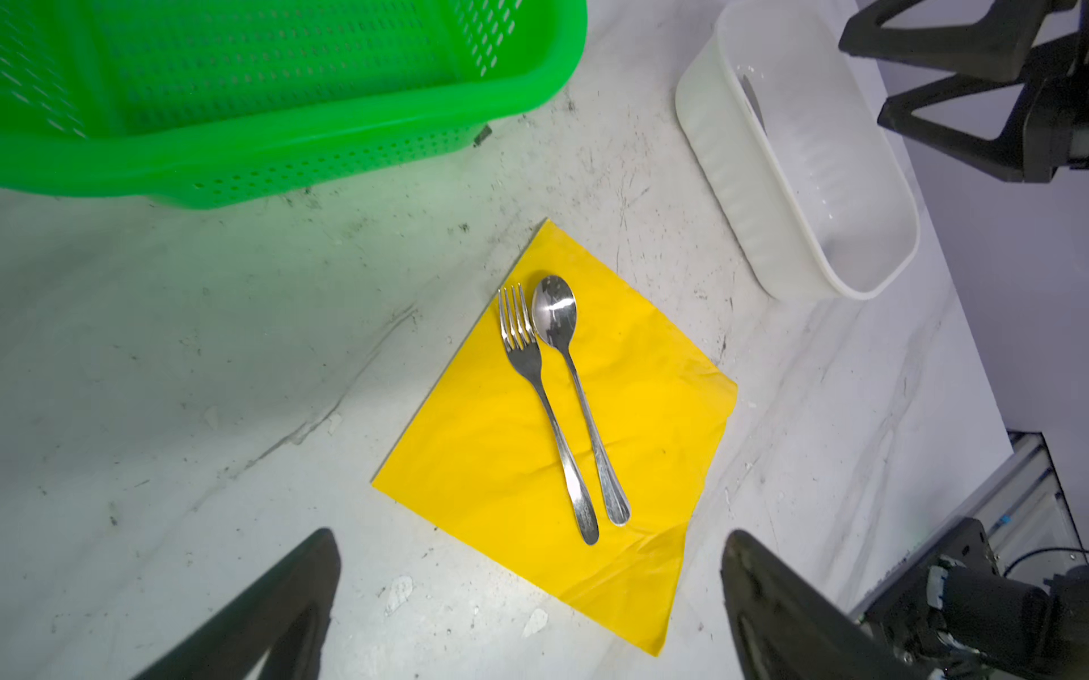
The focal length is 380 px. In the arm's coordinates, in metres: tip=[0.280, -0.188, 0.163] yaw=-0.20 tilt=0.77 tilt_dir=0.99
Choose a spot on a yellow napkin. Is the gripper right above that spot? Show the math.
Yellow napkin: pixel (471, 468)
Where the gripper would land: (447, 486)
Error right in the image ~ 0.014 m
Error up in the image ~ 0.009 m
Image right, in the arm's axes = (cos(yaw), sin(yaw)) = (cos(-0.20), sin(-0.20)) = (0.980, -0.199)
Image up, in the arm's axes = (-sin(yaw), cos(yaw)) = (0.199, 0.980)
Move = error right * image right + error up * image up = 0.014 * (0.980, -0.199) + 0.009 * (0.199, 0.980) = (0.016, 0.006) m
Goal = tip + move = (0.280, -0.188) + (0.016, 0.006) = (0.296, -0.182) m
Length of the move = sqrt(0.016**2 + 0.006**2) = 0.017 m
Lined up (within 0.02 m)? 0.017 < 0.02, so yes
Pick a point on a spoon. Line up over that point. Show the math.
Spoon: pixel (553, 298)
Where the gripper would land: (447, 486)
Error right in the image ~ 0.061 m
Error up in the image ~ 0.109 m
Image right, in the arm's axes = (cos(yaw), sin(yaw)) = (cos(-0.20), sin(-0.20)) = (0.980, -0.199)
Image up, in the arm's axes = (-sin(yaw), cos(yaw)) = (0.199, 0.980)
Move = error right * image right + error up * image up = 0.061 * (0.980, -0.199) + 0.109 * (0.199, 0.980) = (0.081, 0.095) m
Goal = tip + move = (0.280, -0.188) + (0.081, 0.095) = (0.361, -0.093) m
Length of the move = sqrt(0.081**2 + 0.095**2) = 0.125 m
Already lined up (within 0.02 m)? 0.125 >= 0.02, so no
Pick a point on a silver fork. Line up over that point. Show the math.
Silver fork: pixel (519, 338)
Where the gripper would land: (447, 486)
Error right in the image ~ 0.043 m
Error up in the image ~ 0.086 m
Image right, in the arm's axes = (cos(yaw), sin(yaw)) = (cos(-0.20), sin(-0.20)) = (0.980, -0.199)
Image up, in the arm's axes = (-sin(yaw), cos(yaw)) = (0.199, 0.980)
Move = error right * image right + error up * image up = 0.043 * (0.980, -0.199) + 0.086 * (0.199, 0.980) = (0.059, 0.076) m
Goal = tip + move = (0.280, -0.188) + (0.059, 0.076) = (0.339, -0.112) m
Length of the move = sqrt(0.059**2 + 0.076**2) = 0.096 m
Already lined up (within 0.02 m)? 0.096 >= 0.02, so no
